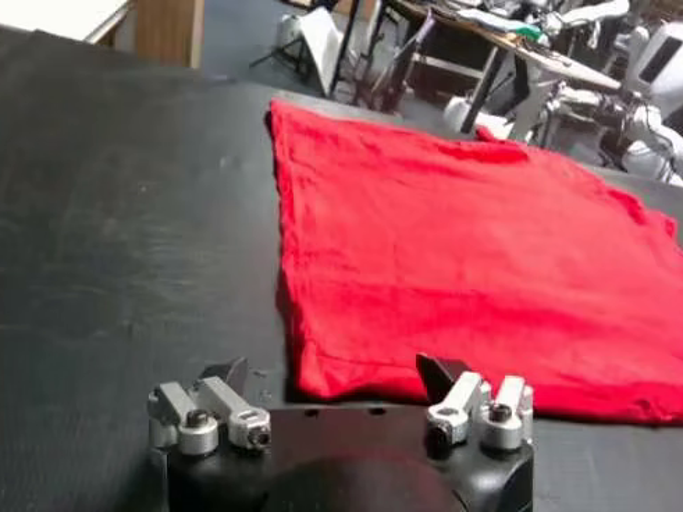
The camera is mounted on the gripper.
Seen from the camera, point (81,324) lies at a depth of 0.227 m.
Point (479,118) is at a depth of 2.835 m.
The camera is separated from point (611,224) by 0.546 m.
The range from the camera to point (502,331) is 0.326 m.
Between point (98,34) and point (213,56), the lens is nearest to point (98,34).
